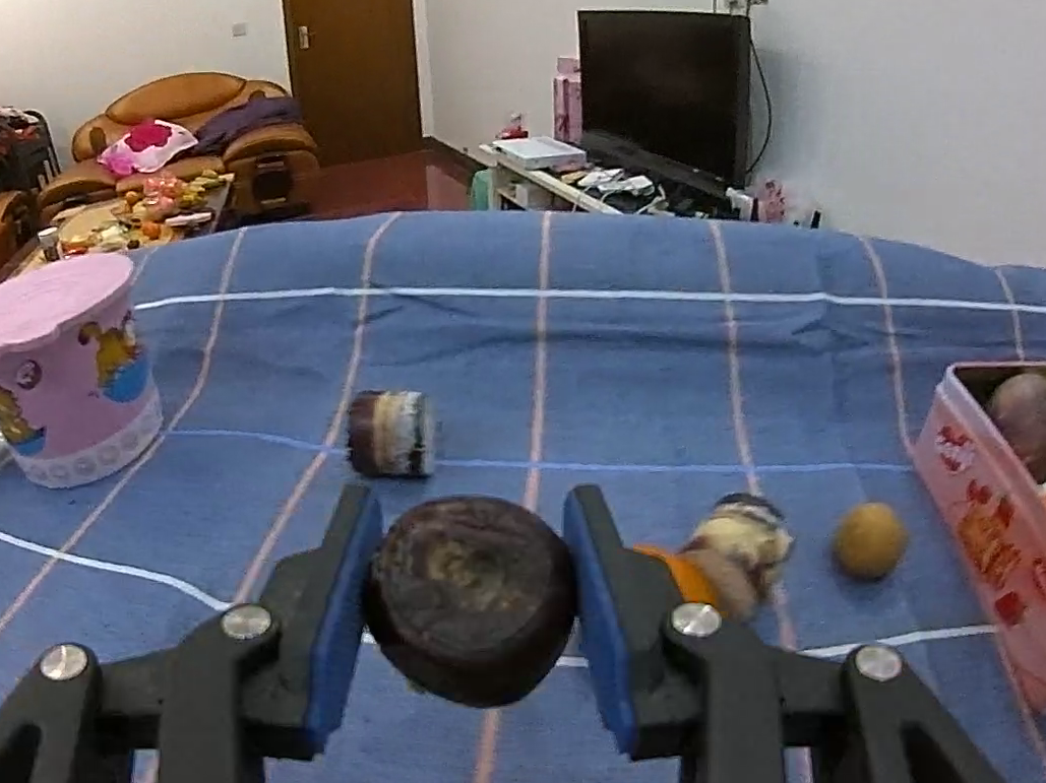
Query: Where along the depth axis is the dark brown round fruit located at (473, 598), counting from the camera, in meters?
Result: The dark brown round fruit located at (473, 598) lies at roughly 0.095 meters from the camera.
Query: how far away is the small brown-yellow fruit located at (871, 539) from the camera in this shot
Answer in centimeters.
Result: In this image, the depth of the small brown-yellow fruit located at (871, 539) is roughly 17.4 centimeters.
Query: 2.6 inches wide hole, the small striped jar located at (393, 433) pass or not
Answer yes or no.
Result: Yes.
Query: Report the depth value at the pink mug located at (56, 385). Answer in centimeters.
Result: The depth of the pink mug located at (56, 385) is 22.3 centimeters.
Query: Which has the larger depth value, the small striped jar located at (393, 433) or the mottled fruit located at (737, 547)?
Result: Of the small striped jar located at (393, 433) and the mottled fruit located at (737, 547), the camera is farther from the small striped jar.
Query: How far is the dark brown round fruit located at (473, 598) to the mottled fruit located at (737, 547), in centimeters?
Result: The 3D distance between the dark brown round fruit located at (473, 598) and the mottled fruit located at (737, 547) comes to 10.9 centimeters.
